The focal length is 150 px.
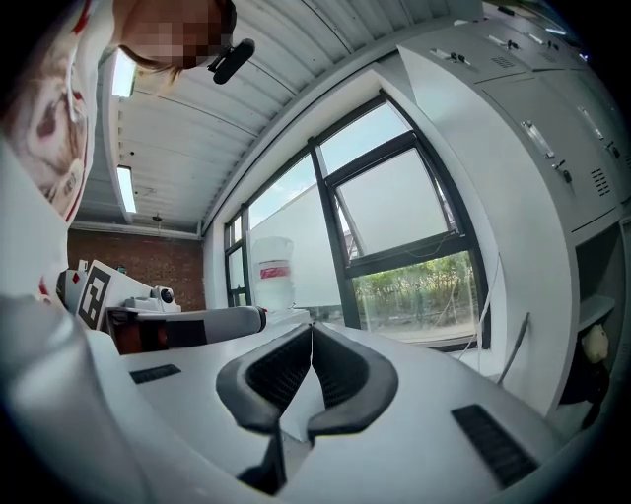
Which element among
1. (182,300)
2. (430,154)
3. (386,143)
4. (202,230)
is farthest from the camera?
(202,230)

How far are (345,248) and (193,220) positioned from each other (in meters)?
3.844

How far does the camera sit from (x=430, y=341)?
79.9cm

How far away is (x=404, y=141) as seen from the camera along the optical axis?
0.906 m

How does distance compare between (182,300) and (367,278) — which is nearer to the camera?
(367,278)

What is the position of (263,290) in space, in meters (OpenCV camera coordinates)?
(-0.303, 0.243, 0.820)

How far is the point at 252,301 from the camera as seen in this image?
209.9 centimetres

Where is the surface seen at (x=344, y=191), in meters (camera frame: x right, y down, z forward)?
(0.272, -0.550, 1.354)

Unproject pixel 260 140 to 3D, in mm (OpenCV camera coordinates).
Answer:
(-686, -1355, 1549)

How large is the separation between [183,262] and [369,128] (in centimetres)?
442.3

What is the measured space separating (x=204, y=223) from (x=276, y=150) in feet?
9.010

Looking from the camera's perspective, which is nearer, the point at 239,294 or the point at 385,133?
the point at 385,133

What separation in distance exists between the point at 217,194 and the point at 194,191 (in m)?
0.434

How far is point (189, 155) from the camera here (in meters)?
1.499

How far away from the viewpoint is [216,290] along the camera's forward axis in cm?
254.7

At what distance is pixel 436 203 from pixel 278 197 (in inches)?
69.83

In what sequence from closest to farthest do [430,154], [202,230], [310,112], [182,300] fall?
[430,154] < [310,112] < [182,300] < [202,230]

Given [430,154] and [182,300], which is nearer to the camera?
[430,154]

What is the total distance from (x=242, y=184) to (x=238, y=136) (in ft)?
2.320

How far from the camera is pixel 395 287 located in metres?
1.023

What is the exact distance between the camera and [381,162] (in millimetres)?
1114

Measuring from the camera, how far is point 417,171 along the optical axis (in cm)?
95.3

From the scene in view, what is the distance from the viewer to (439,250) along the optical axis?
0.773 meters
